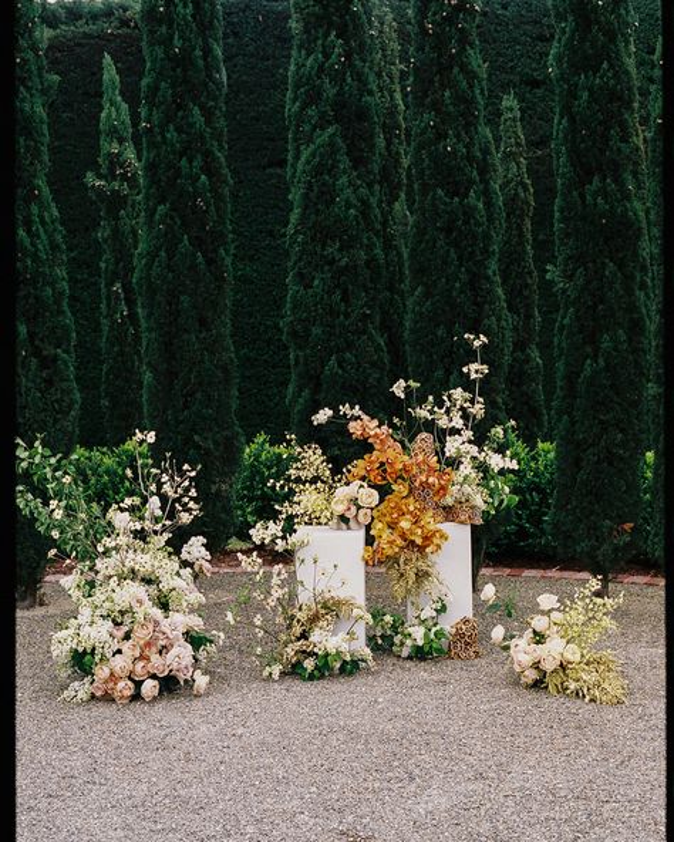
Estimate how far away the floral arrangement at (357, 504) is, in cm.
600.8
